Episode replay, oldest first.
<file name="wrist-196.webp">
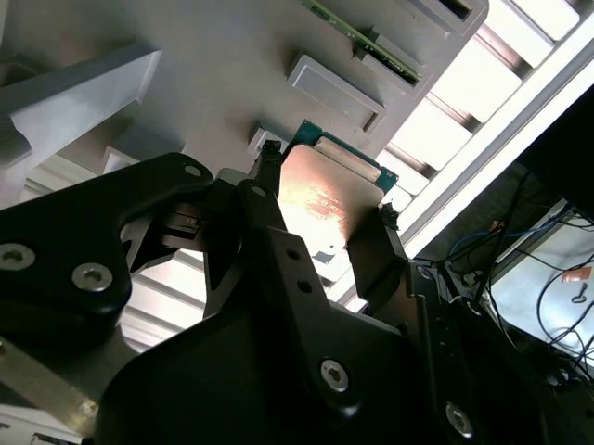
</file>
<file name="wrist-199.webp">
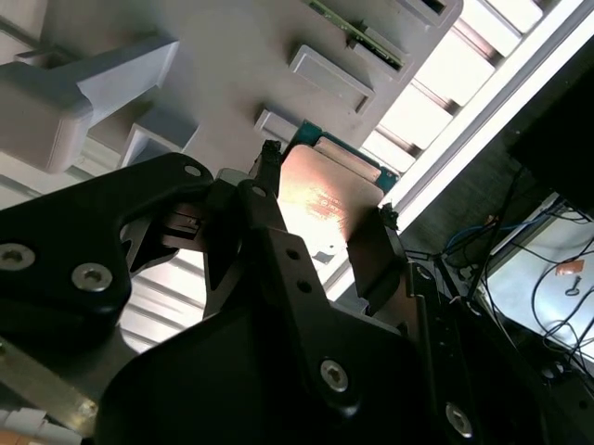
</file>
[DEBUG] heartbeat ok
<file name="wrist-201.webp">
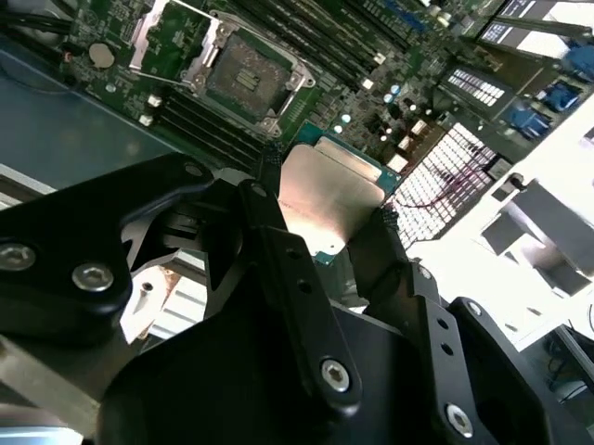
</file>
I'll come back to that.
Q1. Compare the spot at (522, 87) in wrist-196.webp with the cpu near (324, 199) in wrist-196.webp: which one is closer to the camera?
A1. The cpu near (324, 199) in wrist-196.webp is in front.

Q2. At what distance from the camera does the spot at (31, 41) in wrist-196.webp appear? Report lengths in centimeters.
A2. It's about 20.2 centimeters away.

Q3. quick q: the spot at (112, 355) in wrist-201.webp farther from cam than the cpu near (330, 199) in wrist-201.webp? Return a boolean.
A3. false

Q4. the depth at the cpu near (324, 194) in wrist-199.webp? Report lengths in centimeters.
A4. Around 14.8 centimeters.

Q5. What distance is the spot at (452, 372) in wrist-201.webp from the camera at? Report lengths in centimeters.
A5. Somewhere near 7.8 centimeters.

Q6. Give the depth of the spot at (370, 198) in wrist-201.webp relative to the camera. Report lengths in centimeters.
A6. Roughly 14.8 centimeters.

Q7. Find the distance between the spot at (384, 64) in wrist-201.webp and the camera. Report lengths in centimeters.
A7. About 31.7 centimeters from the camera.

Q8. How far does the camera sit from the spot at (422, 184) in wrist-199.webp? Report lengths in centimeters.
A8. Roughly 29.7 centimeters from the viewpoint.

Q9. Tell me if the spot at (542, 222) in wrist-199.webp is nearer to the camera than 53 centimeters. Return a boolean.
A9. false

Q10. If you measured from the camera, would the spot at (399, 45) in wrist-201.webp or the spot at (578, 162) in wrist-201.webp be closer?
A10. Should be the spot at (399, 45) in wrist-201.webp.

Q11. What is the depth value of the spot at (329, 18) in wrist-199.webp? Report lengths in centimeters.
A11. Roughly 22.0 centimeters.

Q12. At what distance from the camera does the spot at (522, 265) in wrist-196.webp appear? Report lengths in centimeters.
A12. 119.4 centimeters.

